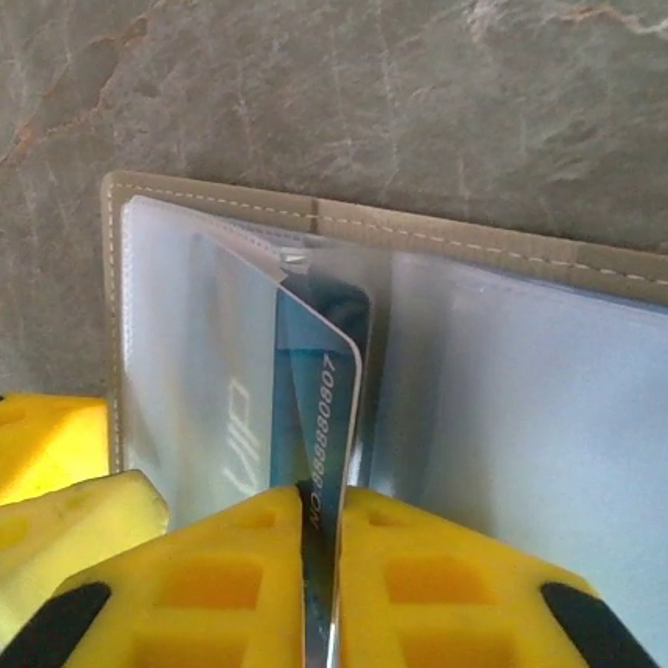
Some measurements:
If the image is given a quarter turn clockwise, would the VIP card seen at (318, 371) end up above or below the sleeve seen at (193, 355)? Answer: below
Would moving the VIP card seen at (318, 371) a bit to the right, as the camera sees it, bring it sideways closer to the sleeve seen at (193, 355)? Answer: no
